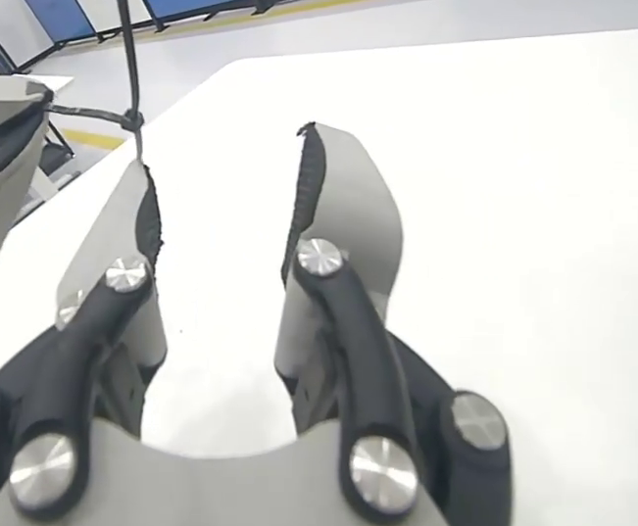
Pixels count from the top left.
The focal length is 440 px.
<question>When you look at this photo, can you tell me which of the two, the spot at <429, 274> or the spot at <142, 221>, is positioned farther away from the camera that took it?</question>
<answer>The spot at <429, 274></answer>
<question>How much is the distance from the white table at <575, 167> to the spot at <429, 274> in centimeters? A rough figure will do.</question>
<answer>12 centimetres</answer>
<question>At what distance from the camera does the white table at <575, 167> appear in centimeters? A rough figure will do.</question>
<answer>29 centimetres</answer>
